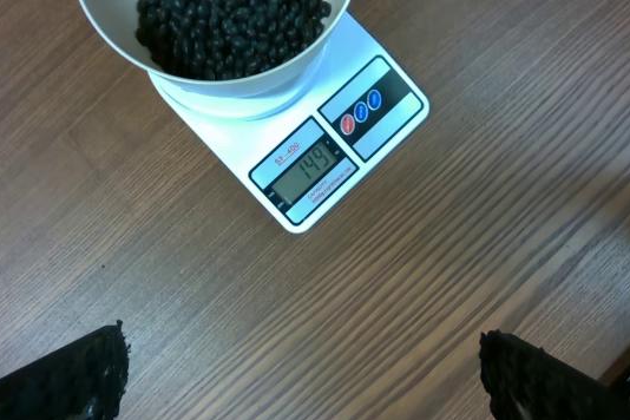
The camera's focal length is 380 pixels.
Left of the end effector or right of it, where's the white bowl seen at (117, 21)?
Easy: left.
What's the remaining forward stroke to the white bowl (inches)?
The white bowl is 7.8 inches ahead.
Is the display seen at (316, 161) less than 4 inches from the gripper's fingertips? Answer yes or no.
no
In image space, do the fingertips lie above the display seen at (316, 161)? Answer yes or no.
No.
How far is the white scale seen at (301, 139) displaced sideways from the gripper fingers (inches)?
Around 0.4 inches to the left.
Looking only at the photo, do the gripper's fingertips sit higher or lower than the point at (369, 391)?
The gripper's fingertips are higher in the photo.
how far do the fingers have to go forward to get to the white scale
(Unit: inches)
8.5 inches more.
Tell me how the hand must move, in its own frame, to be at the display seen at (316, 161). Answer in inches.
It's 0.1 inches to the right, 0.8 inches down and 8.3 inches forward in the gripper's frame.
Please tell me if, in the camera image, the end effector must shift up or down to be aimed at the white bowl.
It's up.
